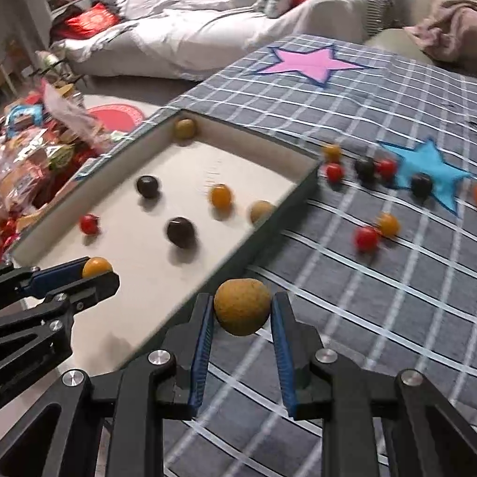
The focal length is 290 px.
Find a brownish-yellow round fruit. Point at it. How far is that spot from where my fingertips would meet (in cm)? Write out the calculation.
Where the fingertips would meet: pixel (243, 309), depth ≈ 12.9 cm
Brownish-yellow round fruit: pixel (243, 306), depth ≈ 10.6 cm
Ahead = object depth - fingertip depth = 10.6 - 12.9 = -2.3 cm
Right of the fingertips ≈ 0.0 cm
Down from the fingertips ≈ -0.8 cm
Distance = √(ahead² + right² + down²) = √((-2.3)² + 0.0² + (-0.8)²) = 2.4 cm
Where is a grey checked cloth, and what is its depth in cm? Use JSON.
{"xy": [412, 332], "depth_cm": 18.0}
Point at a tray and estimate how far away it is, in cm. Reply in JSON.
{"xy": [154, 309], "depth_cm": 22.3}
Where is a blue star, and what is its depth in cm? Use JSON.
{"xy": [430, 169], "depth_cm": 26.1}
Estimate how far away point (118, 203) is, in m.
0.305
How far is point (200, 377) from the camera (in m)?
0.075
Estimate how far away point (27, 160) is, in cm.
57.1
